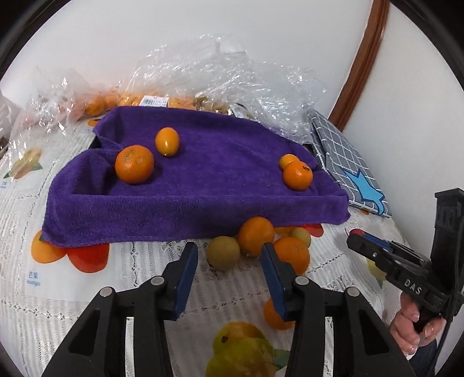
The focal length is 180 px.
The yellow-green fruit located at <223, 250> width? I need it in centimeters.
Around 2.6 centimeters, I'd say.
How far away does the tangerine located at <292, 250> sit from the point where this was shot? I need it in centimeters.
I'd say 13.7 centimeters.
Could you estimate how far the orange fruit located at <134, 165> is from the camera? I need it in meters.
Maybe 0.148 meters.
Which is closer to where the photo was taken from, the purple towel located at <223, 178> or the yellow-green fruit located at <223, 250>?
The closer one is the yellow-green fruit.
